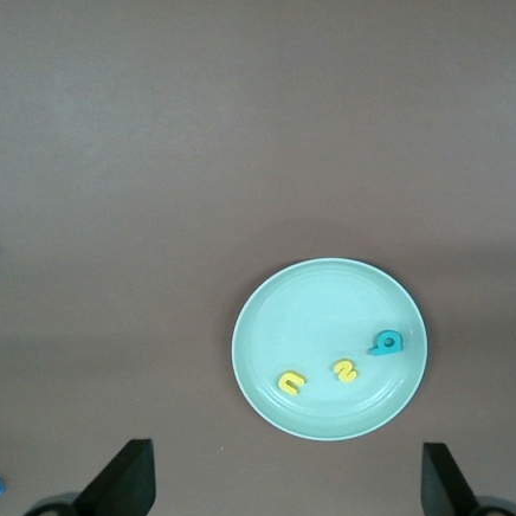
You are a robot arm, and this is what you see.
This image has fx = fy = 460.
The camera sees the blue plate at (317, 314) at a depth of 18.7 inches.
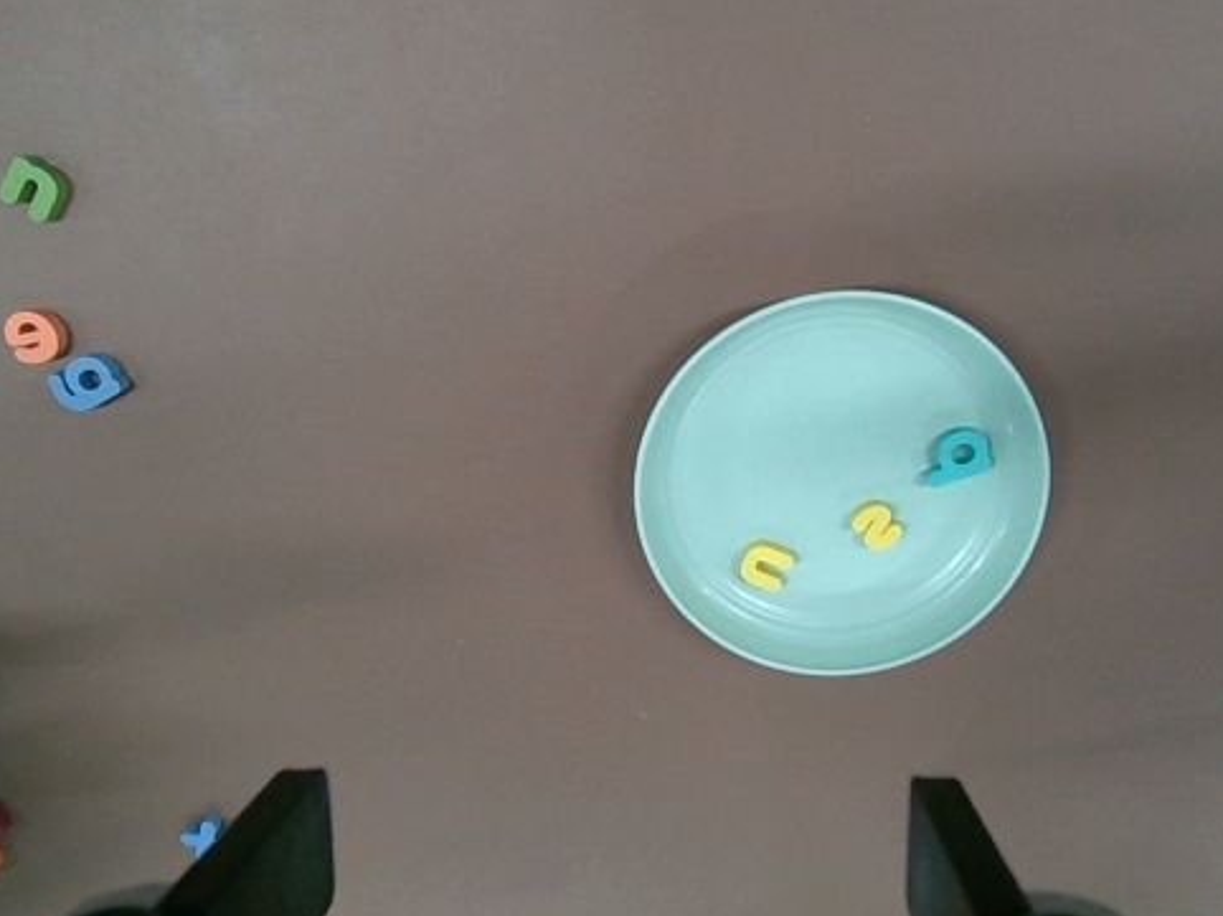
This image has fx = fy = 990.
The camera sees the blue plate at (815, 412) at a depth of 18.8 inches.
